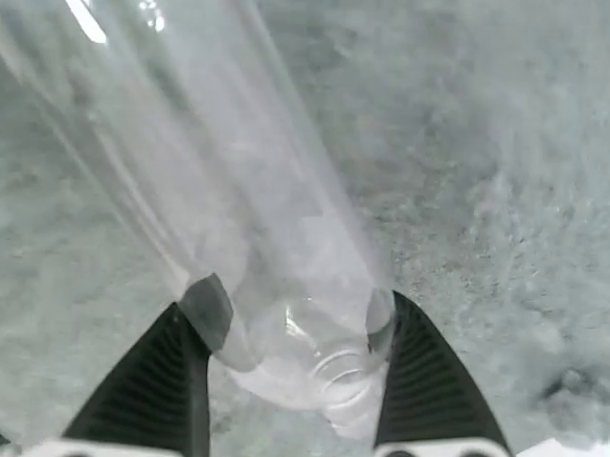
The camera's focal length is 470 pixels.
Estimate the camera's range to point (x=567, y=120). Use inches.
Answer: 9.5
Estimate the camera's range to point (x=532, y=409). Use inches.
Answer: 14.8
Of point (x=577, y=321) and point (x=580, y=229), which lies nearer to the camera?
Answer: point (x=580, y=229)
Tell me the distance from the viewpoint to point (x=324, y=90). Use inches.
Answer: 8.0
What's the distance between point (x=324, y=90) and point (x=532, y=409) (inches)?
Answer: 12.6
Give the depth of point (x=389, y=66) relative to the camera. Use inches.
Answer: 8.0
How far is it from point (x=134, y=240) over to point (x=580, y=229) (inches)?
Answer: 9.9
